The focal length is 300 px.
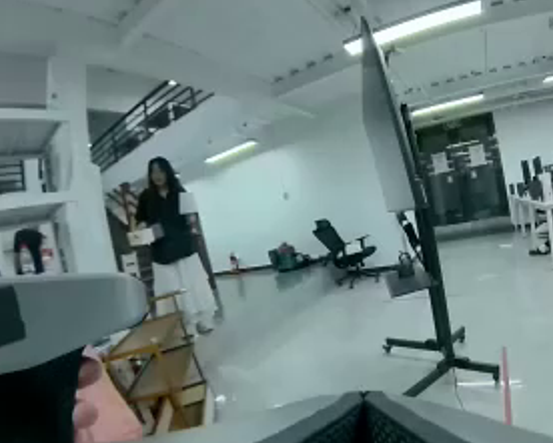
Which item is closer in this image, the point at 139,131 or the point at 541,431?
the point at 541,431

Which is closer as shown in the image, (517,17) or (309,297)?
(517,17)

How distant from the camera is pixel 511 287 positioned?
2303 mm

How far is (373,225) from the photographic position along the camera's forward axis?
450.9 cm

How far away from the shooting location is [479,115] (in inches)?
191.72

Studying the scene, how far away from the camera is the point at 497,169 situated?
15.514 ft

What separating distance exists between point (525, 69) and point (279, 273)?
5.355 metres

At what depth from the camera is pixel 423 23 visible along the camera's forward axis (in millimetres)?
2038

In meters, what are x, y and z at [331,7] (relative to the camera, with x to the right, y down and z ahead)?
(0.386, -1.926, 2.418)

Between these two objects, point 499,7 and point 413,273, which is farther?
point 499,7

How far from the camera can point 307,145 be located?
506.1 cm

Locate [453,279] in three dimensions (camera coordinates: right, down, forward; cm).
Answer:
(206.1, 68.6, 311.0)

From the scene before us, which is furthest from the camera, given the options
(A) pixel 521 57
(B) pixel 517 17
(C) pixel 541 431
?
(A) pixel 521 57

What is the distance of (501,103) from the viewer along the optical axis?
446.0cm

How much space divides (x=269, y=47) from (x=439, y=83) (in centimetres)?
304.0

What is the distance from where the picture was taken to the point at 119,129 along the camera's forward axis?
6398 mm

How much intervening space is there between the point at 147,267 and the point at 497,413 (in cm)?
505.7

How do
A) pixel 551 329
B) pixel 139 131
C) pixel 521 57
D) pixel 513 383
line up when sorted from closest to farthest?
pixel 513 383 → pixel 551 329 → pixel 521 57 → pixel 139 131

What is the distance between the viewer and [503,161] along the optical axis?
461.2 centimetres

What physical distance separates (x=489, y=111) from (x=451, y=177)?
1536mm

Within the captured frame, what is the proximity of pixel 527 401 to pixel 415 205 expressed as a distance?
3.724 feet

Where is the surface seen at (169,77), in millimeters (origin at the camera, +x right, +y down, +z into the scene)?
(-1061, -1354, 2844)

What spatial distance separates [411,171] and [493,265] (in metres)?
3.306
